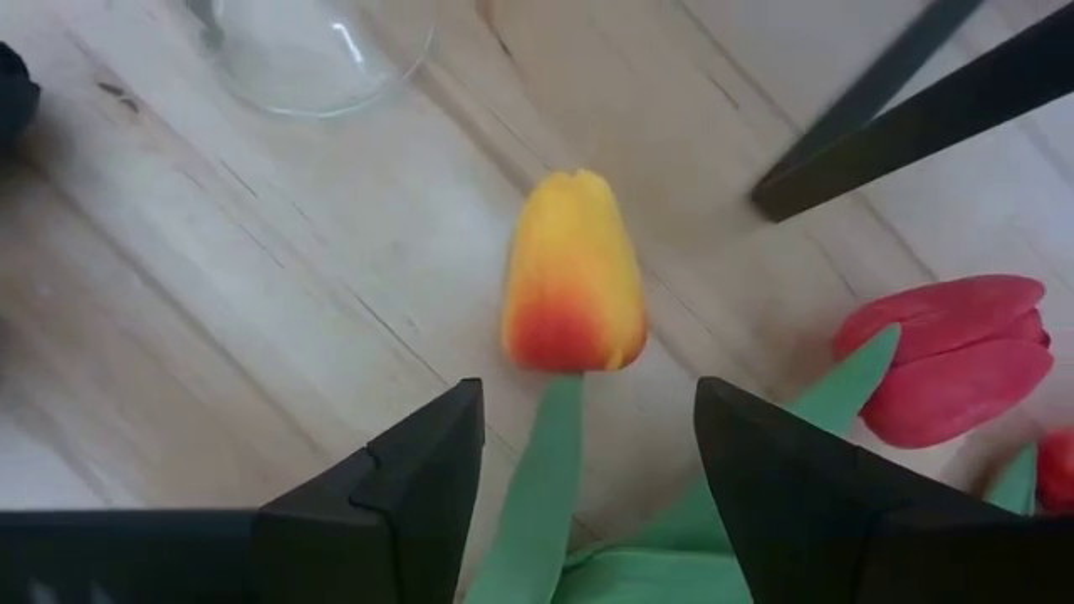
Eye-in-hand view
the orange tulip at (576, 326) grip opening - 2.9 cm
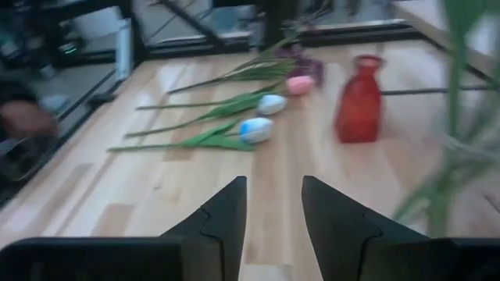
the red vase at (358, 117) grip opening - 5.0 cm
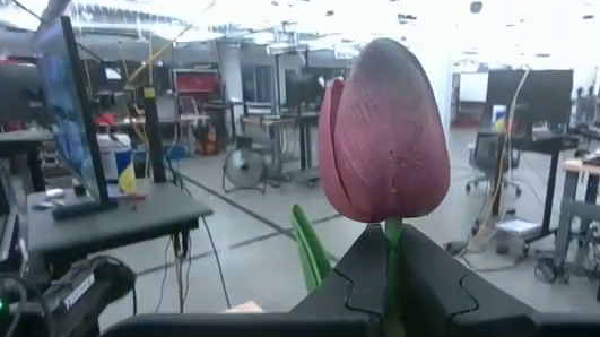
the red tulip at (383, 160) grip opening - 3.3 cm
